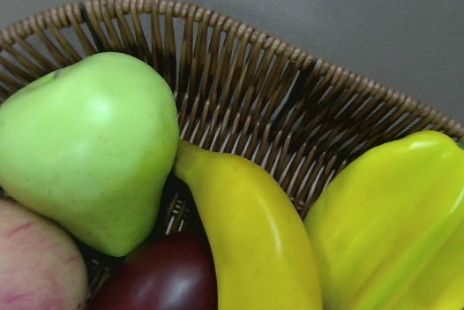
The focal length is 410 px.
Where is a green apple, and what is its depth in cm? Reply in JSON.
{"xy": [80, 145], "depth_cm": 14.4}
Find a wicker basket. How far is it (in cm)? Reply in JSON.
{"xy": [257, 99], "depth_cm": 20.9}
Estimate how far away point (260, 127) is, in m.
0.214
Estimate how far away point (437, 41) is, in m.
0.224
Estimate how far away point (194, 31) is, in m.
0.188
